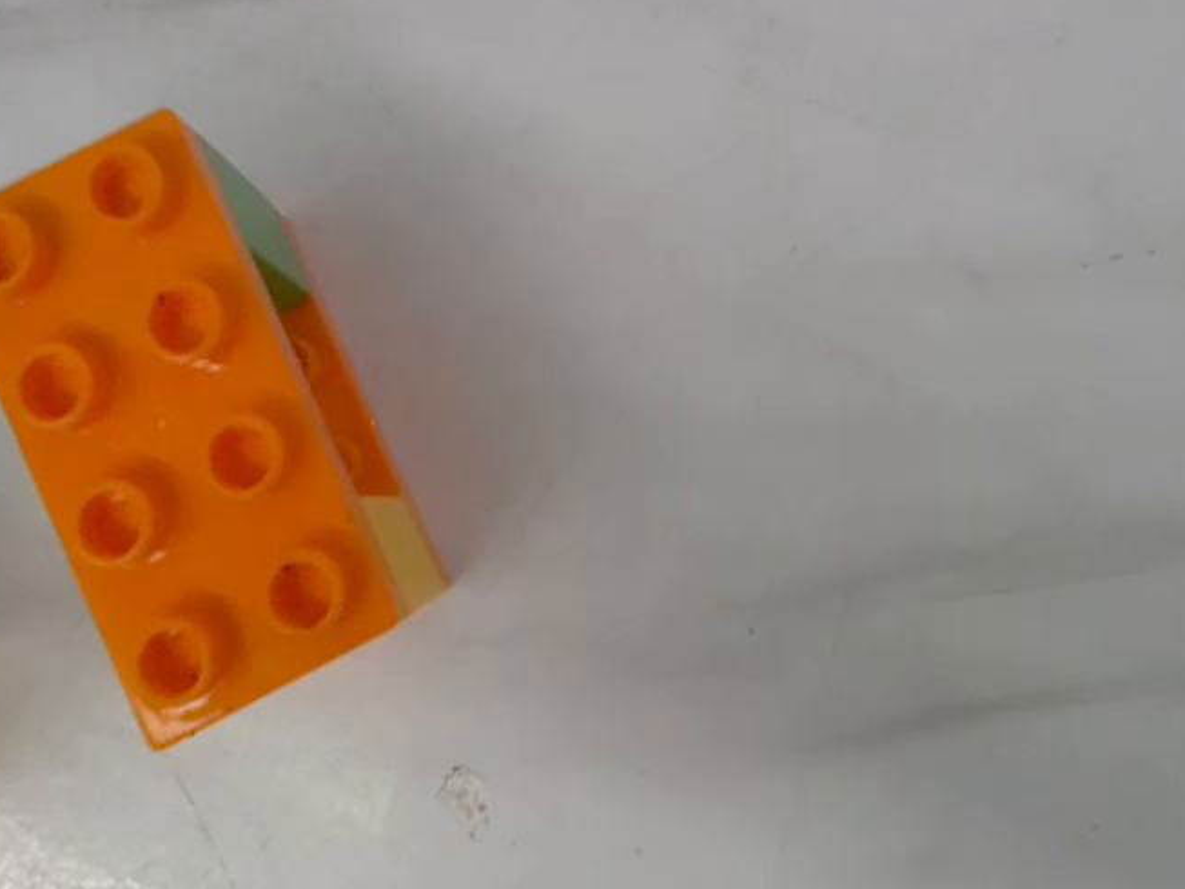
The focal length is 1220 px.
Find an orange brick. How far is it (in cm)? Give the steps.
Location: (202, 449)
Edges: (75, 154), (301, 675)
Size in pixels = sqrt((301 - 75)^2 + (675 - 154)^2) = 568 px
Actual size ≈ 6.1 cm
Depth = focal length * actual size / size in pixels = 1220 * 6.1 / 568 = 13.1 cm
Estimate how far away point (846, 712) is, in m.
0.199
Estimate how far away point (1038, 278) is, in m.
0.205
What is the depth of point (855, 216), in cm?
20.4
